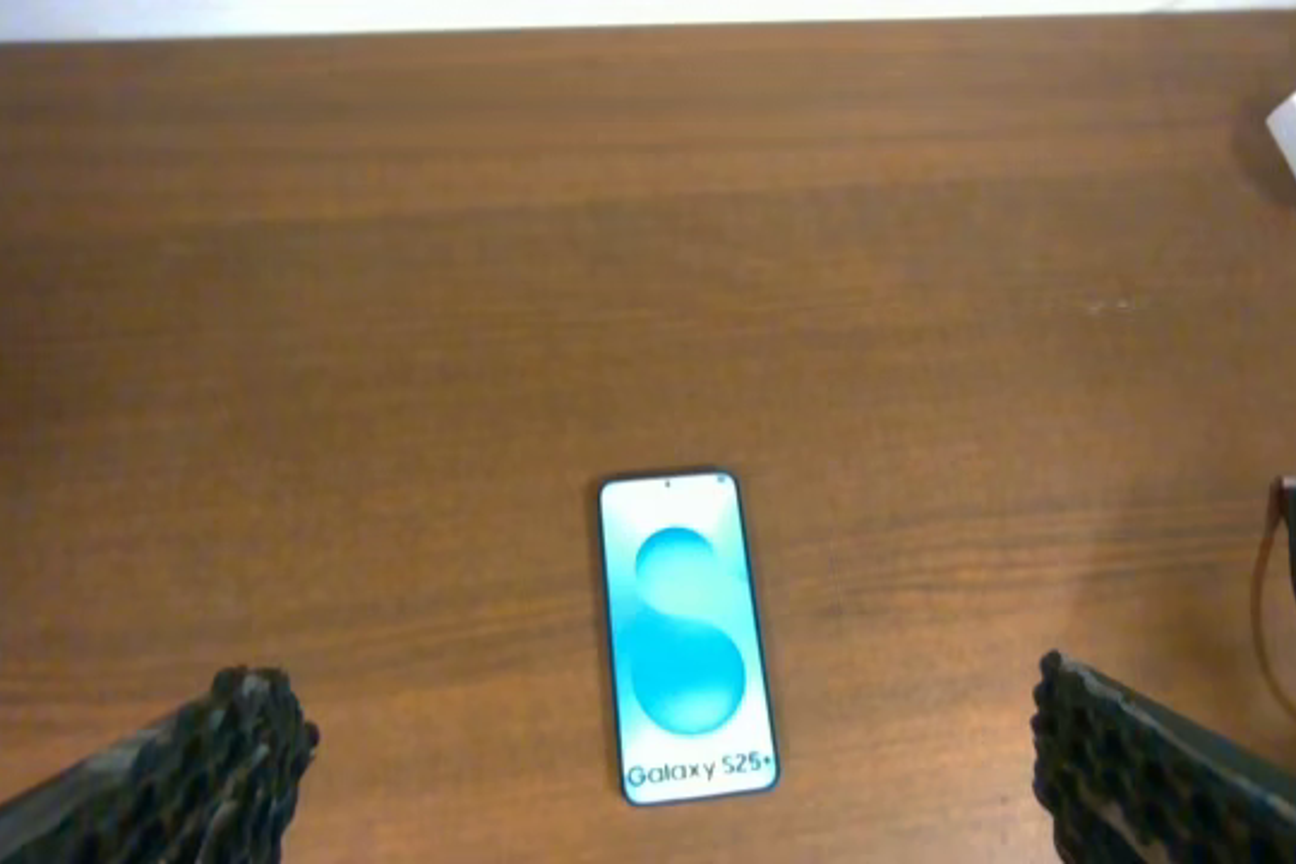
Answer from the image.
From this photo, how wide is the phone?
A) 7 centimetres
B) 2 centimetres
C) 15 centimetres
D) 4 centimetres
A) 7 centimetres
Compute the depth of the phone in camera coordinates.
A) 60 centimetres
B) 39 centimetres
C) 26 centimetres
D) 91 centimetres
B) 39 centimetres
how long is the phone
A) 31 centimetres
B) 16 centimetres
B) 16 centimetres
